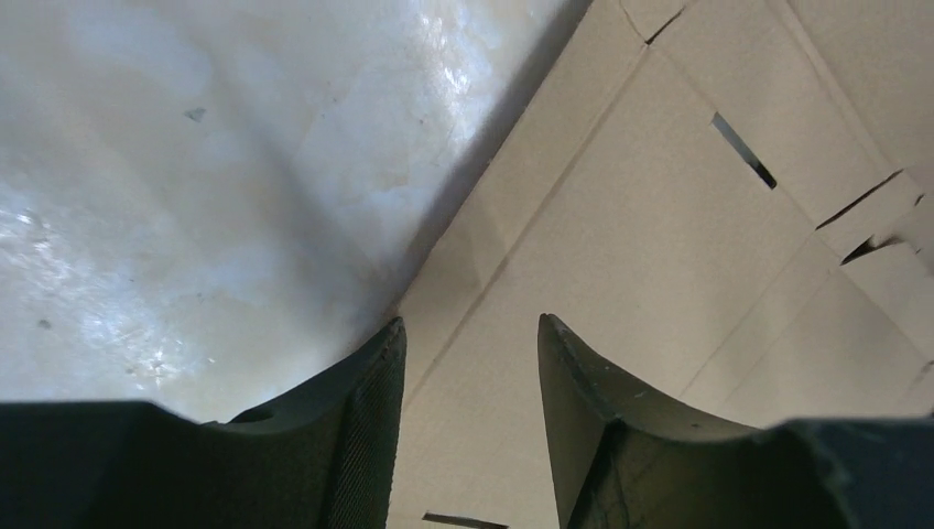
fingertips to the plain brown corrugated paper box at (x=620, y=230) under 4 centimetres?
Answer: No.
